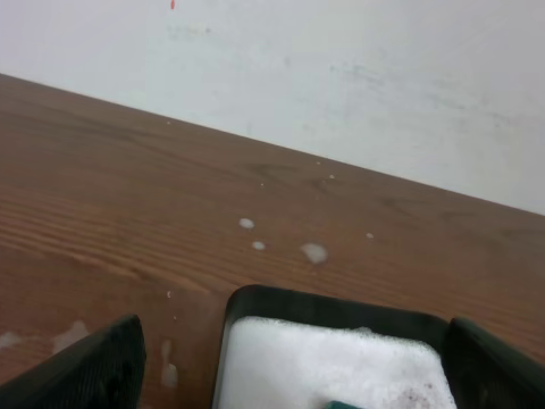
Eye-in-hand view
How far is point <472, 27> beyond the small white dark-rimmed tray at <326, 352> as seen from the camera? Reply in plain English.
=> The difference in camera distance, point <472, 27> minus the small white dark-rimmed tray at <326, 352>, is 20.6 centimeters.
From the camera, how far is point <294, 123>? Reply in plain English.
=> The depth of point <294, 123> is 56.7 centimeters.
Work out how far point <362, 102> is from the camera's viewpoint. Reply in plain English.
=> The distance from the camera to point <362, 102> is 54.2 centimeters.
If I'm looking through this camera, how far away is point <156, 142>? Reply in plain English.
=> Point <156, 142> sits 50.4 centimeters from the camera.
What's the z-distance of point <243, 71> from the camera? Reply in plain English.
=> The image puts point <243, 71> at a depth of 53.3 centimeters.
Estimate how far from the lens point <58, 78> is. Reply in plain English.
=> Point <58, 78> appears at a camera distance of 56.2 centimeters.
